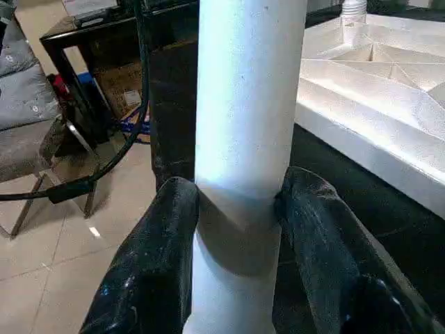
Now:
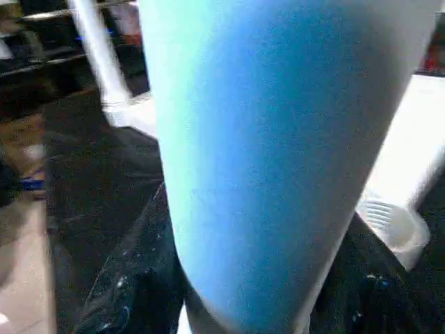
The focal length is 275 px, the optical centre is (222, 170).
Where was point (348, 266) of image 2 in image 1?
on the gripper
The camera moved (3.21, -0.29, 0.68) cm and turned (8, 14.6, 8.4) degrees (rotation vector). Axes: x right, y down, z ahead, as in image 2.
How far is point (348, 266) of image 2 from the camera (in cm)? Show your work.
Match in image 1: it moves with the camera, so can't triangulate
Estimated depth ≈ 6.8 cm
